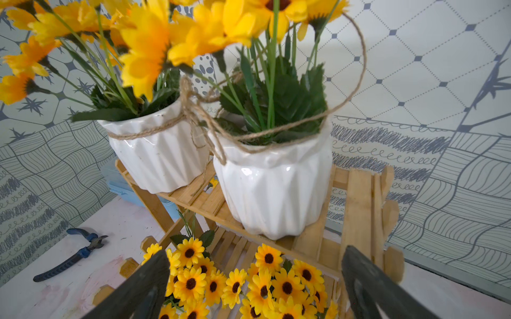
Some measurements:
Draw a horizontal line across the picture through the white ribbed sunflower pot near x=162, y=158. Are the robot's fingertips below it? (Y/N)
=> Y
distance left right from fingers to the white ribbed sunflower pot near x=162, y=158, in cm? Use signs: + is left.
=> 8.8
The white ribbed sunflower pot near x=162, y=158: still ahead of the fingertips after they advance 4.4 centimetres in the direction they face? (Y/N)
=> Y
